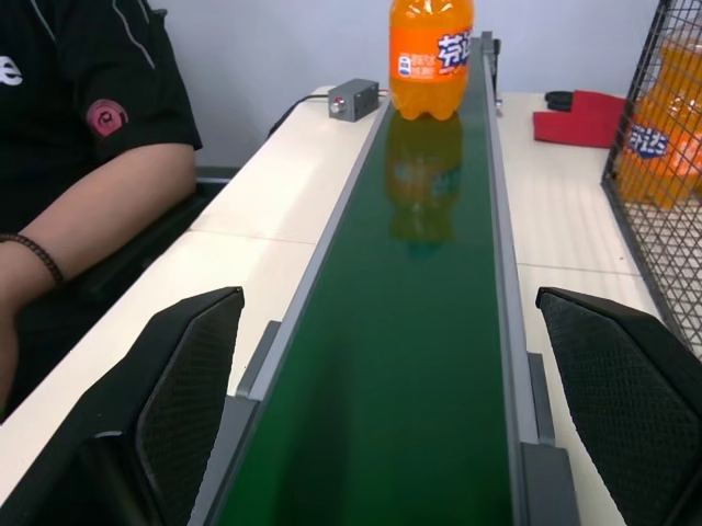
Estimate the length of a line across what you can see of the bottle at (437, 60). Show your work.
True span ≈ 5.8 cm
Edges: (389, 60), (467, 60)
Span in pixels = 467 - 389 = 78 px
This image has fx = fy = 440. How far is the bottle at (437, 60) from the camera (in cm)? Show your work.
Distance = focal length * true span / span in pixels = 440 * 5.8 / 78 = 32.7 cm
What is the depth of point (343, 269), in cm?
20.2
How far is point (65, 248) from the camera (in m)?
0.41
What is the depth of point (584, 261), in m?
0.31
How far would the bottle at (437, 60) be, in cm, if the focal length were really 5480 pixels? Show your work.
Distance = focal length * true span / span in pixels = 5480 * 5.8 / 78 = 407.5 cm
